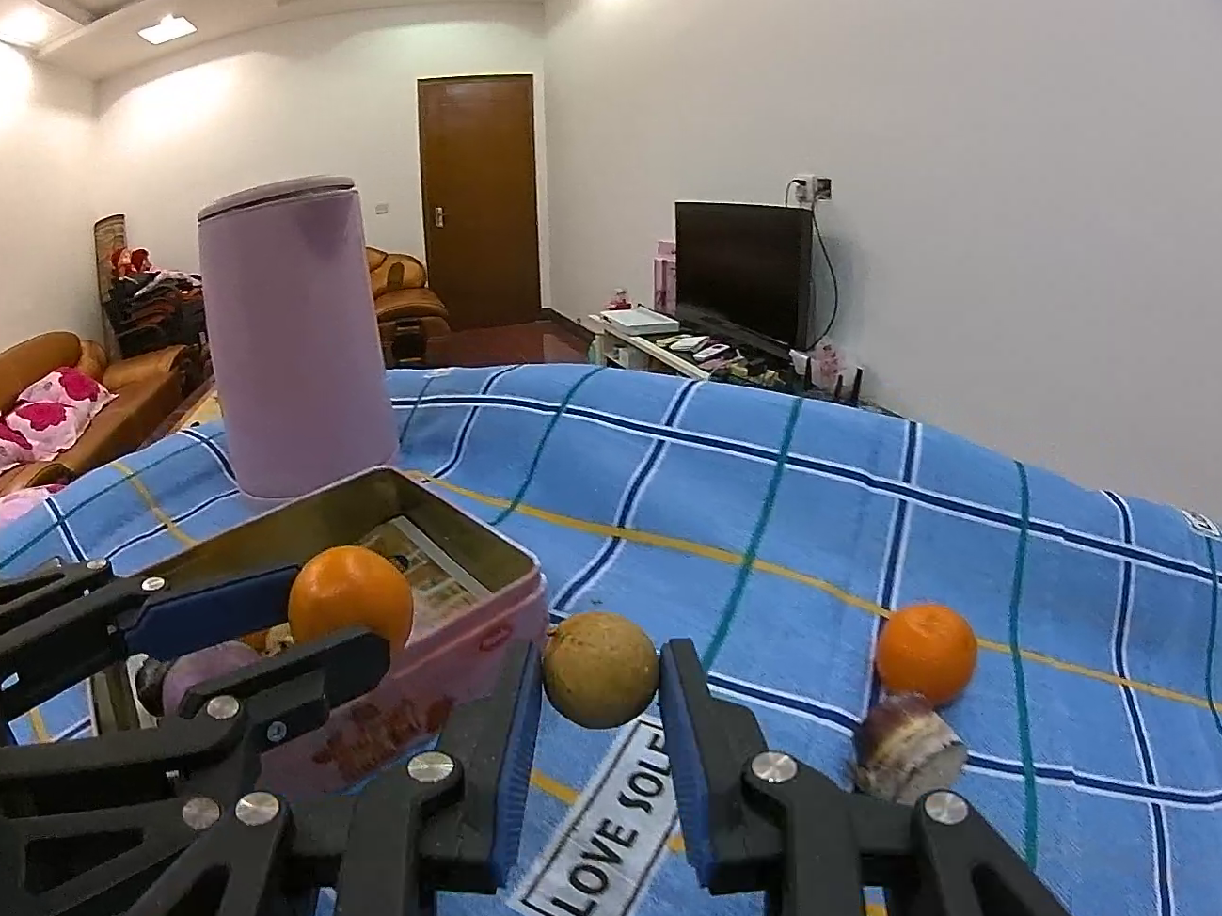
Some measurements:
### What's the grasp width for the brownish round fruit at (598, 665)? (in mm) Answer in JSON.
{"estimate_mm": 23}

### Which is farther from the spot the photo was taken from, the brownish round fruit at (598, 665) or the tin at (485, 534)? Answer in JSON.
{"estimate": "tin"}

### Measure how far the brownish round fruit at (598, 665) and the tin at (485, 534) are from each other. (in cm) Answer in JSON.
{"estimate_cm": 16.1}

